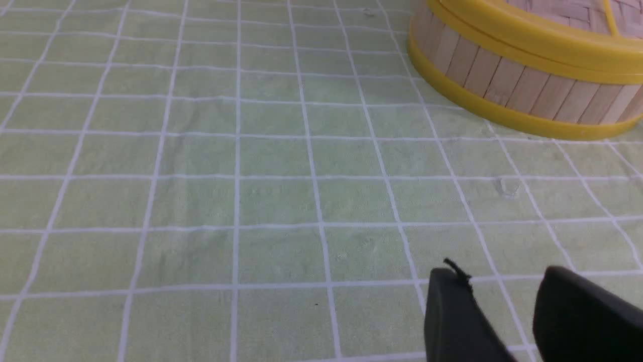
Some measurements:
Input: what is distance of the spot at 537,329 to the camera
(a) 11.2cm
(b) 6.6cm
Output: a
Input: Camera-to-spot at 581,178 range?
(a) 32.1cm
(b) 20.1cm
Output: a
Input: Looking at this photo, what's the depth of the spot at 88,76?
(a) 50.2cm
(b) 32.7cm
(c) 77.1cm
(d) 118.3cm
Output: b
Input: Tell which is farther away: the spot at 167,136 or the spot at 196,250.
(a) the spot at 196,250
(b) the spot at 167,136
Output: b
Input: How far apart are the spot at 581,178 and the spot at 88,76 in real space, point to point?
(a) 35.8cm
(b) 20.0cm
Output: a
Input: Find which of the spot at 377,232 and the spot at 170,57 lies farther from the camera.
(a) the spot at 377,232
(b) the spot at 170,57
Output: b
